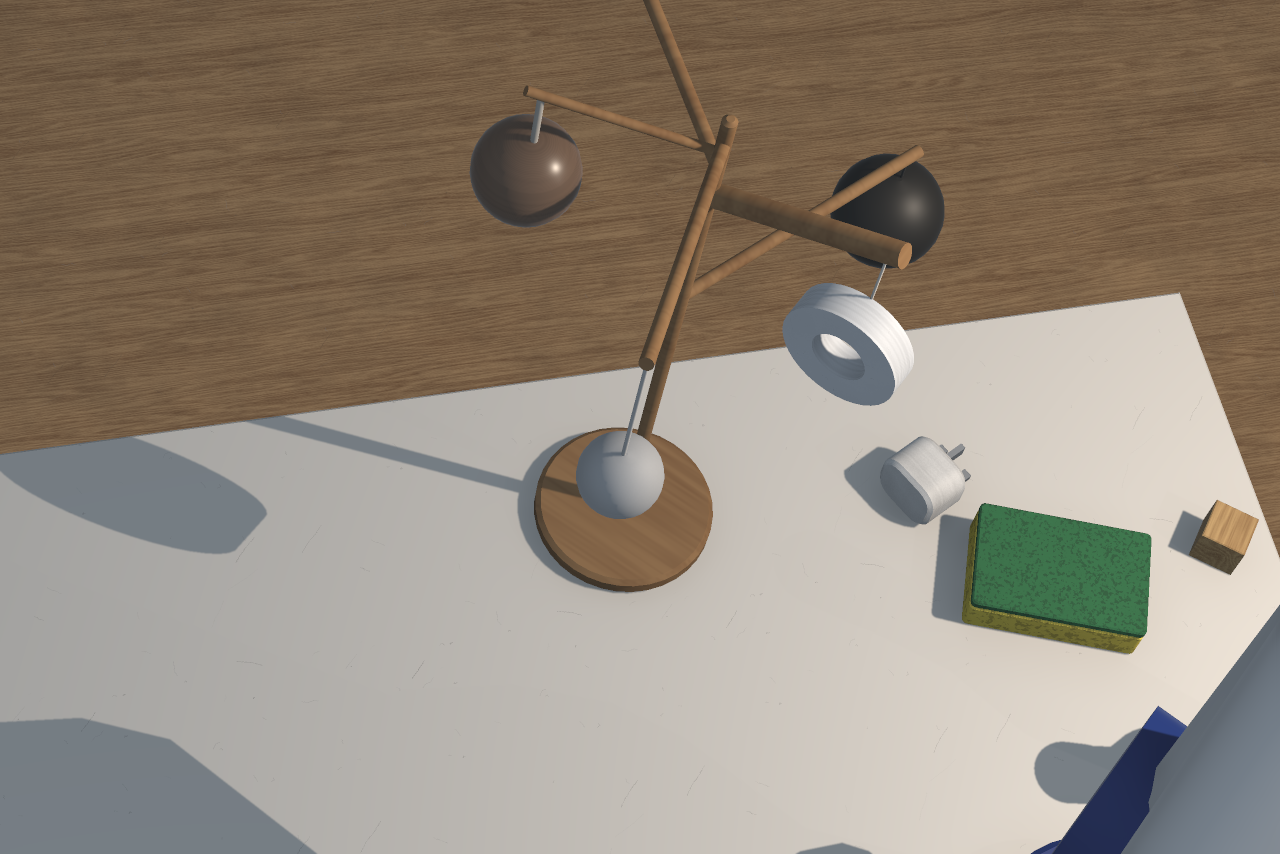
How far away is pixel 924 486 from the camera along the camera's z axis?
1.71 metres

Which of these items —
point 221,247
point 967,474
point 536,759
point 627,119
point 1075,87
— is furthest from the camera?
point 1075,87

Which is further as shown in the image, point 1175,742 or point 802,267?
point 802,267

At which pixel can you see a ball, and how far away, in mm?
(895,206), 1569 mm

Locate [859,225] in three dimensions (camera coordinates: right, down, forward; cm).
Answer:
(12.6, -11.5, 157.7)

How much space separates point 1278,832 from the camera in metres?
1.14

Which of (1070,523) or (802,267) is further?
(802,267)

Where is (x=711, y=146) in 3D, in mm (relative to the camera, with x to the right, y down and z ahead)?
(36, -140, 1370)

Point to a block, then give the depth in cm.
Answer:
[1223, 537], 173.0 cm

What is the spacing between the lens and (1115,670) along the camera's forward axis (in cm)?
170.7

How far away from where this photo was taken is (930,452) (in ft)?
5.65

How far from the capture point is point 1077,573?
5.584 ft

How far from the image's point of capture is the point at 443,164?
290.2 centimetres

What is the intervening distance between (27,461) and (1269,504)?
5.057 ft

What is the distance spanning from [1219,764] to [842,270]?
176.9 cm

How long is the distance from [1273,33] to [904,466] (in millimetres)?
1604

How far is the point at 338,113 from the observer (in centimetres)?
291.6

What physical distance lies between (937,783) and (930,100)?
1497 mm

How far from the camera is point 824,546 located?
1722mm
